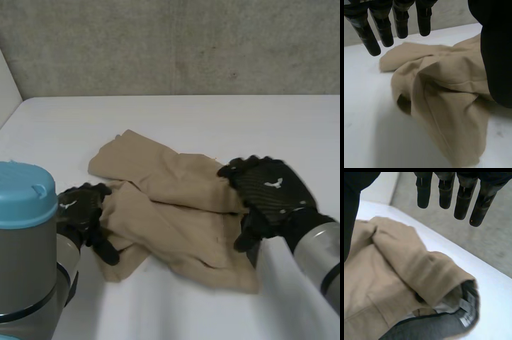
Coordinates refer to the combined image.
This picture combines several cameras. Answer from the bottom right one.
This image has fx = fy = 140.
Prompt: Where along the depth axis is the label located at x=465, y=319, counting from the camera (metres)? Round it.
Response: 0.25 m

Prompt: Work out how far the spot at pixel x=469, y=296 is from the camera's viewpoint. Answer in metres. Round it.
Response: 0.24 m

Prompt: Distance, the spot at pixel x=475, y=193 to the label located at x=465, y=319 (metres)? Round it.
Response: 0.62 m

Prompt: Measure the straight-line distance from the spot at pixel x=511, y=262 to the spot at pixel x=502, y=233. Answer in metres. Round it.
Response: 0.14 m

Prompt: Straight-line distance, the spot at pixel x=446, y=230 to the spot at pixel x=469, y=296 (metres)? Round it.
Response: 0.59 m

